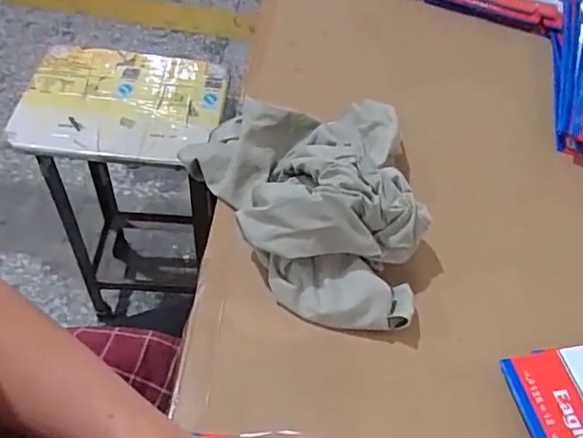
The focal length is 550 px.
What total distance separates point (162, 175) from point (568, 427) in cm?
115.7

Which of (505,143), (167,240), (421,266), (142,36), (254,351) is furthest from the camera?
(142,36)

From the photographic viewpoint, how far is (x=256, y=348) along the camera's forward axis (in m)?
0.46

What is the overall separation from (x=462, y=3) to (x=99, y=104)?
1.857 feet

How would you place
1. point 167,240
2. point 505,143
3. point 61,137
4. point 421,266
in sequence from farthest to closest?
point 167,240, point 61,137, point 505,143, point 421,266

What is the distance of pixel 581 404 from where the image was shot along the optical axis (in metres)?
0.44

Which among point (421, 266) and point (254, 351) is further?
point (421, 266)

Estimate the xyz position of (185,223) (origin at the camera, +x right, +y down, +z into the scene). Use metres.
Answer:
(-0.234, 0.010, 1.221)

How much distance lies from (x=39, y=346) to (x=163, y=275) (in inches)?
35.83

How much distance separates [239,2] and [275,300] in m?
1.75

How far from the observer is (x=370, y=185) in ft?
1.57

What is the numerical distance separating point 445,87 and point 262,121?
0.25 meters

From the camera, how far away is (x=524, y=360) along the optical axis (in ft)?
1.51

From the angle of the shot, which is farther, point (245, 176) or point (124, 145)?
point (124, 145)

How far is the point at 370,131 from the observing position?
575 mm

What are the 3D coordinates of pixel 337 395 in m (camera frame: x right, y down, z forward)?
(0.037, 0.142, 0.444)

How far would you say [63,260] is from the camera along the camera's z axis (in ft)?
4.31

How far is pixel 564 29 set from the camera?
0.78m

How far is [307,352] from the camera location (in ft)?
1.52

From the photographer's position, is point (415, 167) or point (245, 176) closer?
point (245, 176)

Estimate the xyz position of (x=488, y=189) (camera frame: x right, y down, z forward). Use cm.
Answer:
(25.2, -3.8, 69.7)

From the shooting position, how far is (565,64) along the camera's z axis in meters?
0.72

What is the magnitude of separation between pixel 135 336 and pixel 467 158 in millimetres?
451
